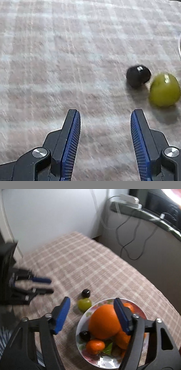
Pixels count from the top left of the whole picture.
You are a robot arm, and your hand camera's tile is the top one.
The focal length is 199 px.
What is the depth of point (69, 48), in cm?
22.4
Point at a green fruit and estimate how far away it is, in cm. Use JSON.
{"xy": [164, 89], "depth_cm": 18.8}
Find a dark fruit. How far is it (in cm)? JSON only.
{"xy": [138, 75], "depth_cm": 20.0}
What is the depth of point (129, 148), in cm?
15.8
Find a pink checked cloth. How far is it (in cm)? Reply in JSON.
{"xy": [6, 50], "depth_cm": 19.7}
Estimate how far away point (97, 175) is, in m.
0.135
